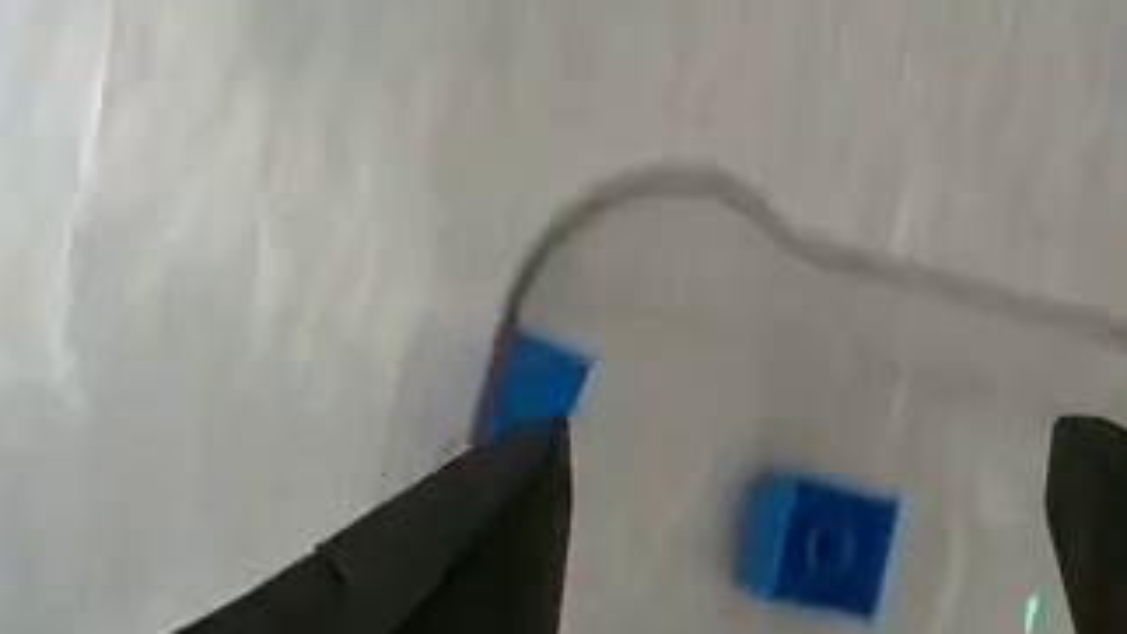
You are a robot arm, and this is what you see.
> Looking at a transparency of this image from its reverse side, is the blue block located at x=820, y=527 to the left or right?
left
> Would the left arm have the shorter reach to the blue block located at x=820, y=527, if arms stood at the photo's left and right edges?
no
